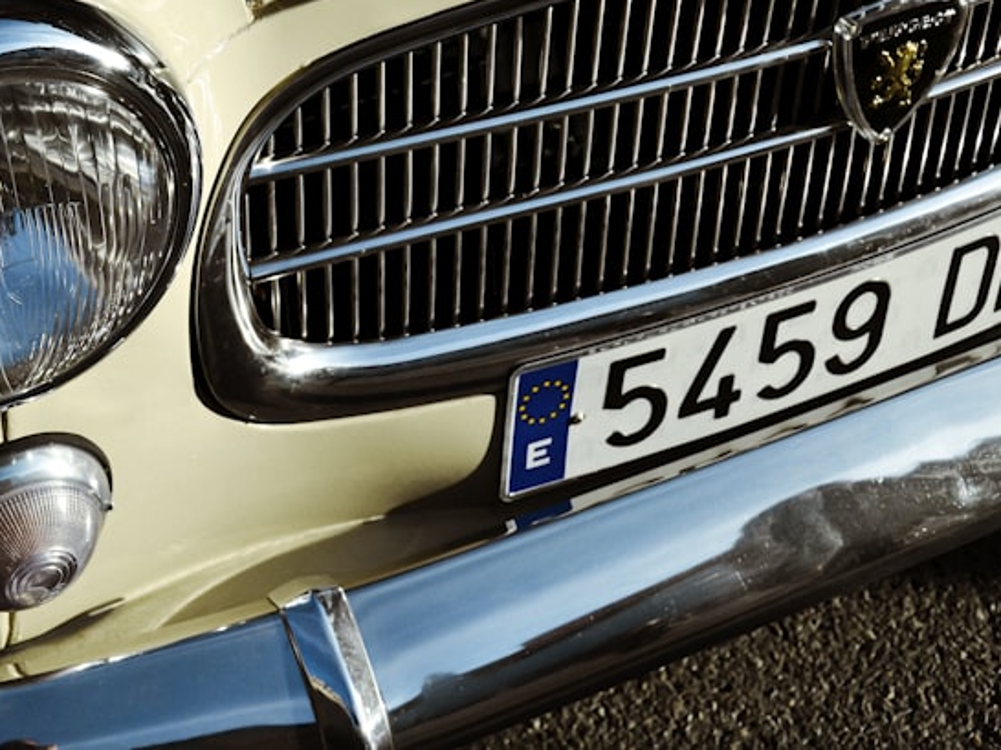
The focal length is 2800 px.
> Report the depth value at the peugeot lion emblem @ column 897, row 55.
Approximately 1.60 m.
> What's the camera depth reading for the round turn signal lamp @ column 15, row 527?
Roughly 1.43 m.
> What is the distance between the camera and the chrome trim strip @ column 538, row 110?
1.51 m or so.
